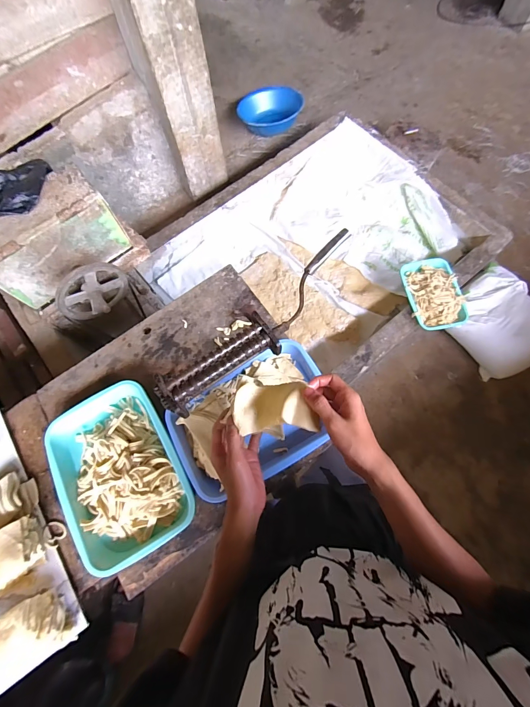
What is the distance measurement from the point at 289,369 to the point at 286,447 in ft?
0.513

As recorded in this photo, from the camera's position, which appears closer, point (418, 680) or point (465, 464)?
point (418, 680)

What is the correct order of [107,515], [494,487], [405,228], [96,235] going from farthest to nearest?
[405,228] > [494,487] > [96,235] > [107,515]

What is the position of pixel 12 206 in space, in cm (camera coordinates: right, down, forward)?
(-60.0, -35.3, 77.0)

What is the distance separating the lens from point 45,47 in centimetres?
115.7

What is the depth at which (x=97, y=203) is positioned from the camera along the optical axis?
33.22 inches

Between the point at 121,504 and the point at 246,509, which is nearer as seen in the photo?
the point at 246,509

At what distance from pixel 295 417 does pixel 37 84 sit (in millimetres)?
1628

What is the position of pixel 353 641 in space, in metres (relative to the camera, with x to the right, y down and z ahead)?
(0.074, 0.239, 0.284)

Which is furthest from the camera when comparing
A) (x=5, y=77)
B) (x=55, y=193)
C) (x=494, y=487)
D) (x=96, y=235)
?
(x=494, y=487)

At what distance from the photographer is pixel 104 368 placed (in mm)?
740

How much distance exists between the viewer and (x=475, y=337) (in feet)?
4.939

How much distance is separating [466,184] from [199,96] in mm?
1519

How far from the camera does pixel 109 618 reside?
1260 mm

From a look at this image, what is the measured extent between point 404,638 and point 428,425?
1374 mm

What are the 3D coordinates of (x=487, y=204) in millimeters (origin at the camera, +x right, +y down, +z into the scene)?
(1221, -824, 1778)

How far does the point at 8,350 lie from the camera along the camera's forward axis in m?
1.165

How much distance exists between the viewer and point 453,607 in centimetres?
30.9

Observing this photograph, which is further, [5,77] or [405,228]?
[405,228]

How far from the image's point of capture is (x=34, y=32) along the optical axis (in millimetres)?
1115

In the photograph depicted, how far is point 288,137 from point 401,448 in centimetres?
192.0

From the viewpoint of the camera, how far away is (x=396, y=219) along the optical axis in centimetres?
173.6

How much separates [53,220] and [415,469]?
5.369 feet
